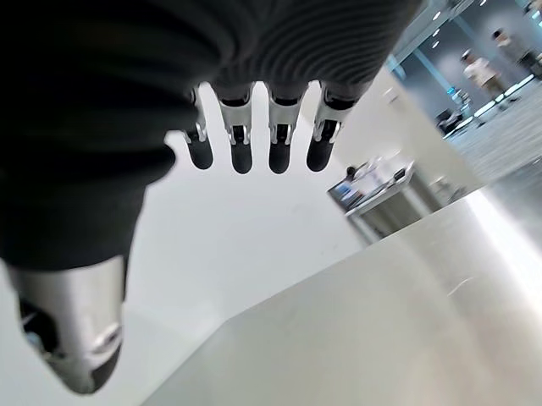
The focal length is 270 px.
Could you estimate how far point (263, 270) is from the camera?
88.1 cm

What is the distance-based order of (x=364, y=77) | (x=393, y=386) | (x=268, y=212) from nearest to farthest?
(x=364, y=77) < (x=393, y=386) < (x=268, y=212)

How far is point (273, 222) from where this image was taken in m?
1.05

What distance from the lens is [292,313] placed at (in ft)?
1.57

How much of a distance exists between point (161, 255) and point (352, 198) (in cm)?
121.2

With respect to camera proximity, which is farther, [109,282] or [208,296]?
[208,296]

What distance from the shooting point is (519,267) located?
0.29 metres

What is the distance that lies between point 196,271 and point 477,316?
1.968 feet

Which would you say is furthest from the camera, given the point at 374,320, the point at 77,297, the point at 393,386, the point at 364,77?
the point at 374,320

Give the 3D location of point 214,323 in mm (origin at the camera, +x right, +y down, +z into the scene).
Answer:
(-111, 275, 683)

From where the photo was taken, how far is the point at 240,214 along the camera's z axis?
3.109ft

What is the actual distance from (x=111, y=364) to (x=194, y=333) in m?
0.64

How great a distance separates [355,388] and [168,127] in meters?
0.30

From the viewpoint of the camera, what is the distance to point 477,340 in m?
0.24

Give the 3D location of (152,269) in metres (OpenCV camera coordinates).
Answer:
(-0.258, 0.131, 0.656)

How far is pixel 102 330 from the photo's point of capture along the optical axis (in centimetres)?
6.1

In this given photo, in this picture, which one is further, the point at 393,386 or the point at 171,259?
the point at 171,259

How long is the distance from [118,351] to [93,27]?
0.230 ft

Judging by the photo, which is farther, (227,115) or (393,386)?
(393,386)

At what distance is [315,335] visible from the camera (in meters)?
0.38

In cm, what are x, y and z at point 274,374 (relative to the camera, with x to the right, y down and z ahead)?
(2.2, 20.8, 35.2)

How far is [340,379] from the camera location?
28.0 cm

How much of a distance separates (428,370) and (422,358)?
0.02 m
